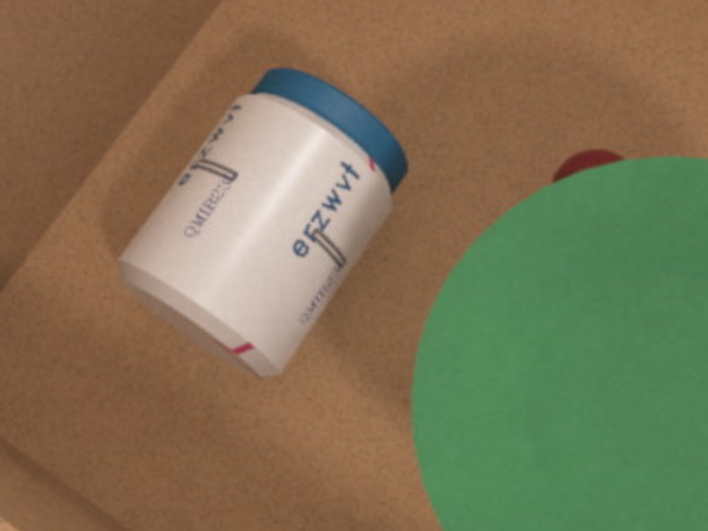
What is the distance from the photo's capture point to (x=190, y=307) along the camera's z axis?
0.44 meters

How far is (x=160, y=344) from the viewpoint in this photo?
523mm

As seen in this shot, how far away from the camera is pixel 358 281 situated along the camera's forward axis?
52.5 cm

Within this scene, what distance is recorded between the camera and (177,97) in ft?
1.85

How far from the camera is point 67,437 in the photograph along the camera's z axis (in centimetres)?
51.3

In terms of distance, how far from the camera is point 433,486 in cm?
34.7

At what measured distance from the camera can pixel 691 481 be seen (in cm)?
34.9

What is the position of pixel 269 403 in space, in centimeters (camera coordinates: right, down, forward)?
(-3.8, 6.2, 51.0)

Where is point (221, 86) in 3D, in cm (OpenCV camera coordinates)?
(-6.6, -8.9, 56.4)

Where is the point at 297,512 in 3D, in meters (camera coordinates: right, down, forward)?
(-0.025, 0.107, 0.493)

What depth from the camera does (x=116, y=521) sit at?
1.618 feet

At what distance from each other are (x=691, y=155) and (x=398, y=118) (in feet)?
0.45

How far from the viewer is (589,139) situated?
537mm
